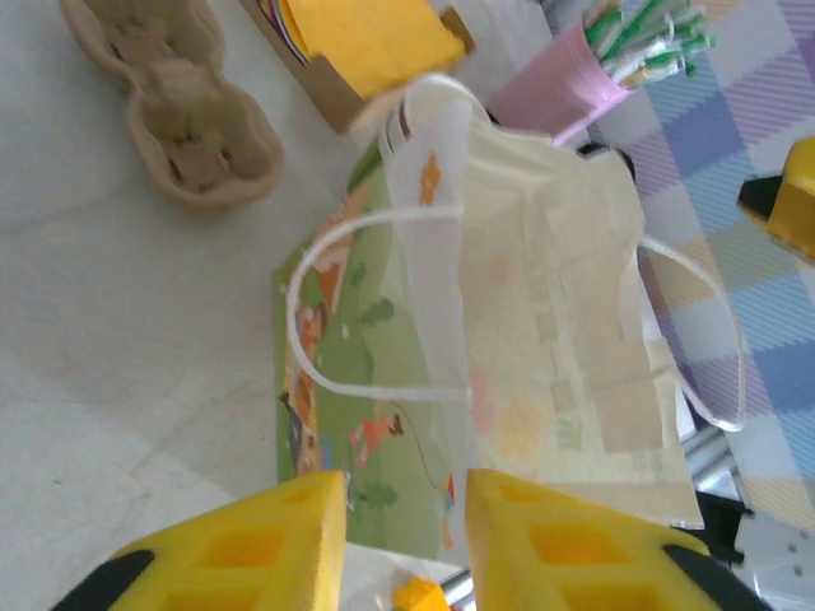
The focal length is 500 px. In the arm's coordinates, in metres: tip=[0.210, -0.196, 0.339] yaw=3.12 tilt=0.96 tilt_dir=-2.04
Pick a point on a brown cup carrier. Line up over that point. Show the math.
Brown cup carrier: pixel (208, 145)
Spot straight below the gripper: (159, 502)
Offset right in the picture ≈ -0.010 m, after correcting for the viewing angle (in raw pixels, the point is right of the landing spot)
Offset up in the picture ≈ 0.283 m
Picture right, in the arm's axes = (cos(yaw), sin(yaw)) = (cos(3.12), sin(3.12)) = (-1.000, 0.022)
Picture up, in the arm's axes = (-sin(yaw), cos(yaw)) = (-0.022, -1.000)
Move = offset right * picture right + offset up * picture up = -0.010 * (-1.000, 0.022) + 0.283 * (-0.022, -1.000) = (0.004, -0.283) m
Goal = tip + move = (0.210, -0.196) + (0.004, -0.283) = (0.214, -0.479) m
Length of the move = sqrt(0.004^2 + (-0.283)^2) = 0.283 m
Lined up already (within 0.02 m)? 0.283 >= 0.02, so no
